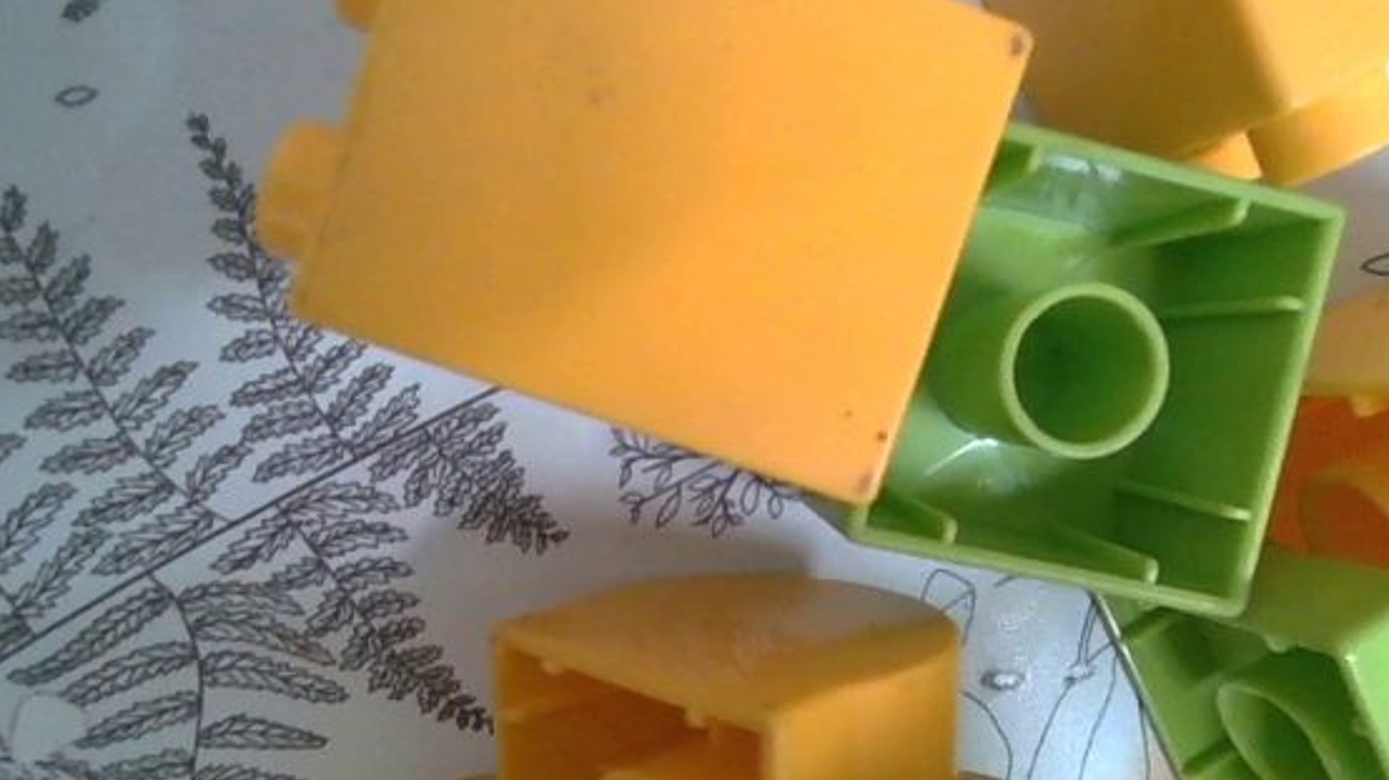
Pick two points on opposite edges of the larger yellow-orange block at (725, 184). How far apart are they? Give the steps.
Physical span ≈ 3.8 cm
Edges: (361, 61), (955, 262)
Span in pixels = √((955 − 361)² + (262 − 61)²) = 627 px
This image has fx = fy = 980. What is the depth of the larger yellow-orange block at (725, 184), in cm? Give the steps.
Depth = focal length × physical span ÷ span in pixels = 980 × 3.8 ÷ 627 = 5.9 cm
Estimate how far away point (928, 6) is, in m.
0.059
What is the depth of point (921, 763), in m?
0.070
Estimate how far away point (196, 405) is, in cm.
8.8
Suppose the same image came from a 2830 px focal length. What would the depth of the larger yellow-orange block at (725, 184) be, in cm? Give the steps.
Depth = focal length × physical span ÷ span in pixels = 2830 × 3.8 ÷ 627 = 17.2 cm
